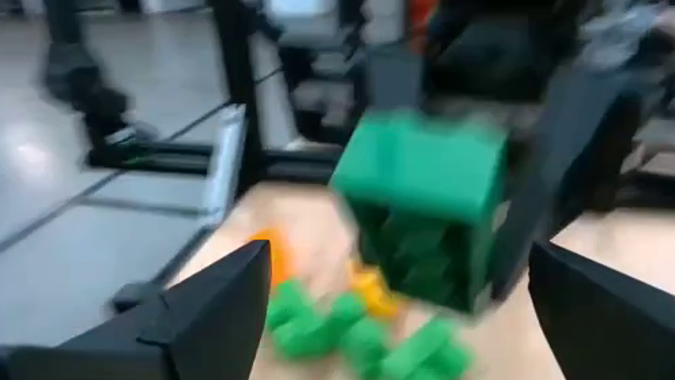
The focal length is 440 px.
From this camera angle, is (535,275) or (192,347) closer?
(192,347)

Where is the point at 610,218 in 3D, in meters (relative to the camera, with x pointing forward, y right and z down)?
(0.474, 0.304, 0.032)

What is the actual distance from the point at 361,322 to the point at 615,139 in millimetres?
227

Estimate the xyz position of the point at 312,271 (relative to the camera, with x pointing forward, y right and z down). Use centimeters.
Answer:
(43.2, -2.4, 8.0)

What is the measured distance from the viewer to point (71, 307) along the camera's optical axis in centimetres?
159.1

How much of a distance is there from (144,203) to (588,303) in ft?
7.603

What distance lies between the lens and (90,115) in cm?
61.7

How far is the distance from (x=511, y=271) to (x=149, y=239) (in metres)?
2.025

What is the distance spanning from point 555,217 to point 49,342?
67.78 inches

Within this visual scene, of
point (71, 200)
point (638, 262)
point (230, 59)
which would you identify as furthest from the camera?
point (71, 200)

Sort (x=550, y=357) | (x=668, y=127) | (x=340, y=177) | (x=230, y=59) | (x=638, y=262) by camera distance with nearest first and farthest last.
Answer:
(x=340, y=177) < (x=668, y=127) < (x=550, y=357) < (x=638, y=262) < (x=230, y=59)

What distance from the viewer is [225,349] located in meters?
0.082

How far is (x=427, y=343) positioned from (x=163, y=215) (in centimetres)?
196.6

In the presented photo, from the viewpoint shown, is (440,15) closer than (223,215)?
Yes

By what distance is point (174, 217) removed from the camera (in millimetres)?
2053

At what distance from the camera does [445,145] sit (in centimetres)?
8.9

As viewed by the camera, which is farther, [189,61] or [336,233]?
[189,61]

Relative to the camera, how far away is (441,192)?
0.278ft

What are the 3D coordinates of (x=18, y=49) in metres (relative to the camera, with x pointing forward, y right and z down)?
(4.941, -3.534, -1.557)

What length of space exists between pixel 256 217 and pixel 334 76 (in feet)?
1.188

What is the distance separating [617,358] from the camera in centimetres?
7.2

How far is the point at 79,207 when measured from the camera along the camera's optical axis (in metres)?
2.213

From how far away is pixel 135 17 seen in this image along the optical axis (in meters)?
5.552
